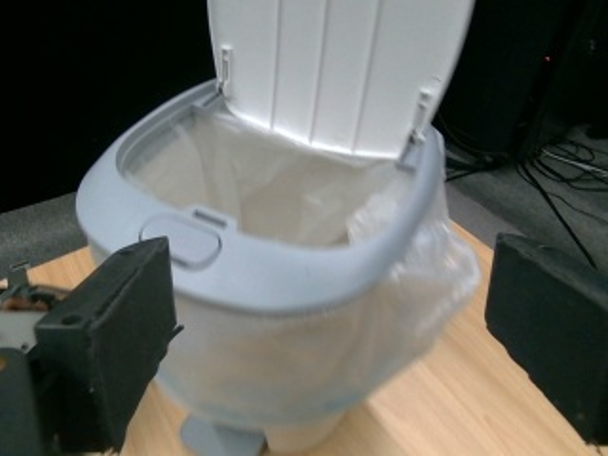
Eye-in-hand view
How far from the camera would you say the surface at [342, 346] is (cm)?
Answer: I'd estimate 21.3 cm.
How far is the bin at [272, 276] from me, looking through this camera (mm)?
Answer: Depth: 177 mm.
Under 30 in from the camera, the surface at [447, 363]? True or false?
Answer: true
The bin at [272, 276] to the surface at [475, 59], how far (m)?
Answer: Roughly 1.630 m in a straight line.
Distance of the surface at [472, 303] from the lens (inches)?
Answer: It's about 18.5 in away.
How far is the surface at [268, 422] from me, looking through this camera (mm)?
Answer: That's 251 mm.
